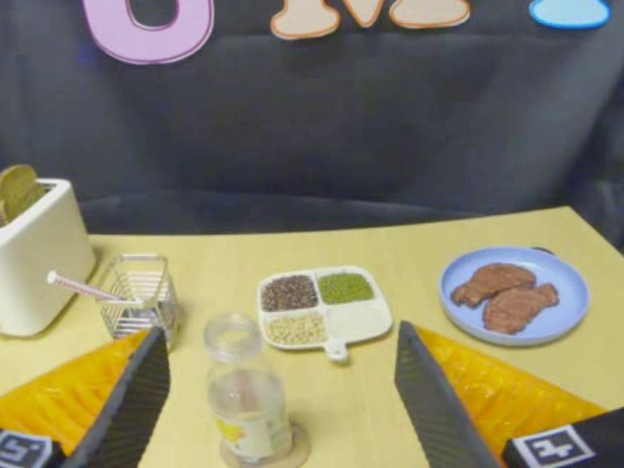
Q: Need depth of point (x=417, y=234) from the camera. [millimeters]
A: around 749 mm
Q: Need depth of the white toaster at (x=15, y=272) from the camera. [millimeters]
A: around 466 mm
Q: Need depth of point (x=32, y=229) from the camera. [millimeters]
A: around 495 mm
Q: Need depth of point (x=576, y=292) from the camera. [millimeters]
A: around 537 mm
